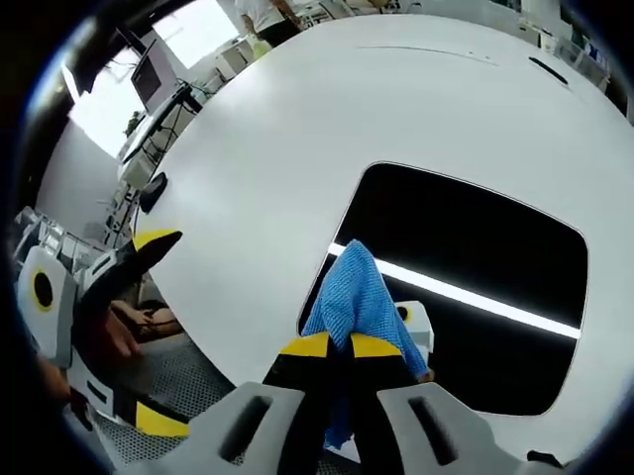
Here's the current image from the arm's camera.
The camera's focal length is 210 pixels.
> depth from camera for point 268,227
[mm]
192 millimeters.
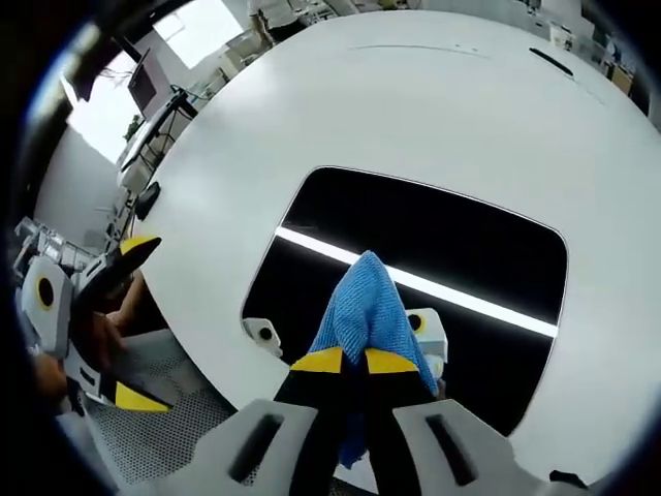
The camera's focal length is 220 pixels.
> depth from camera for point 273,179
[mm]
215 millimeters.
